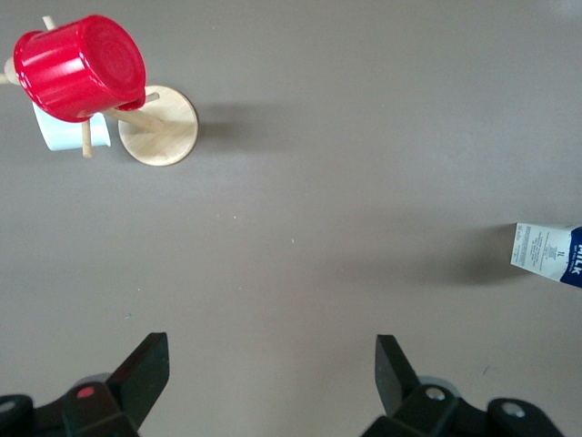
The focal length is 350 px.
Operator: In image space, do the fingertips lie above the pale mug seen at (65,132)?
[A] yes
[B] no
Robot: [B]
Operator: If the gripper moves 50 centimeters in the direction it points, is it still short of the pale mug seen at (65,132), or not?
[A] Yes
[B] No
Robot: [B]
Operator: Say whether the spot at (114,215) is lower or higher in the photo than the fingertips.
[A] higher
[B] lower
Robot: [A]
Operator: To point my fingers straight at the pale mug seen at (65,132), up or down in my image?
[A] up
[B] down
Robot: [A]
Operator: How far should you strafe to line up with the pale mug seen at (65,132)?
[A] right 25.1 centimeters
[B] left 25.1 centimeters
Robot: [B]
